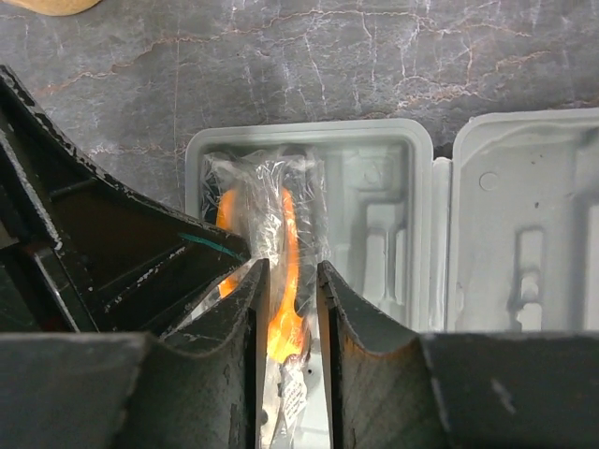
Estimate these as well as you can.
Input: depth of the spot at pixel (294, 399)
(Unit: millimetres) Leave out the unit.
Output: 193
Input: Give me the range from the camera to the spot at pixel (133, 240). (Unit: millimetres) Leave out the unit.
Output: 136
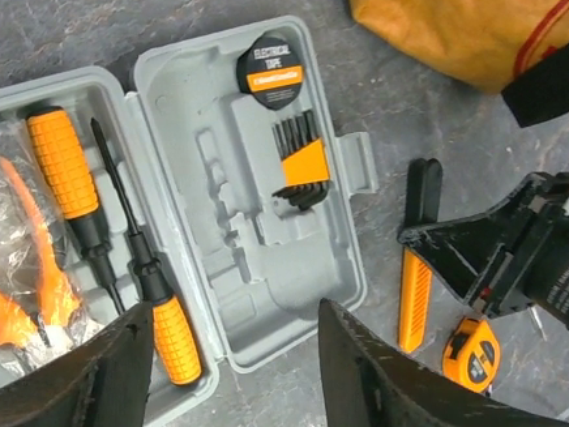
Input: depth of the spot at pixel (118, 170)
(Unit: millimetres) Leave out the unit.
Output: 269
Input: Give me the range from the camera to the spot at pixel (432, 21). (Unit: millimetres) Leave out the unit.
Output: 364
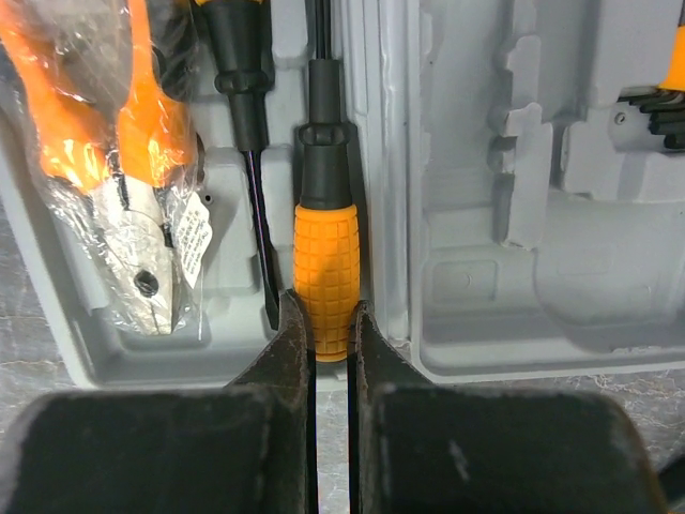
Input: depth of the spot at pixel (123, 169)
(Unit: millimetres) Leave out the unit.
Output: 129
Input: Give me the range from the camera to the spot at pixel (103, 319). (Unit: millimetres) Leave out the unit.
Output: 166
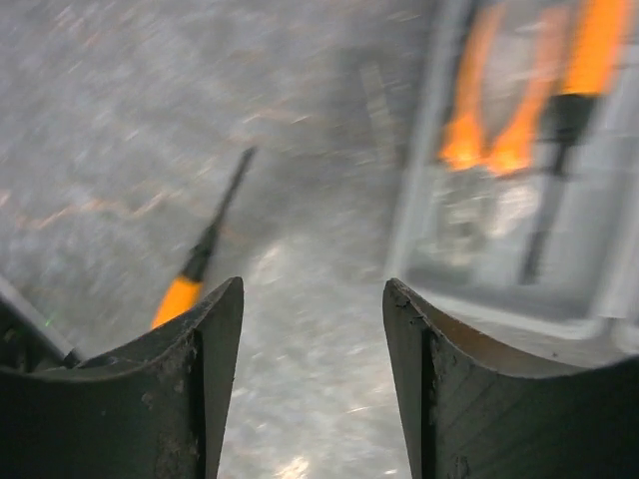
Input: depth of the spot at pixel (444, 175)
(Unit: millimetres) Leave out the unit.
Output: 229
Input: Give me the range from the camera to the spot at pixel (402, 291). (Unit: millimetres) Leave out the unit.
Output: 127
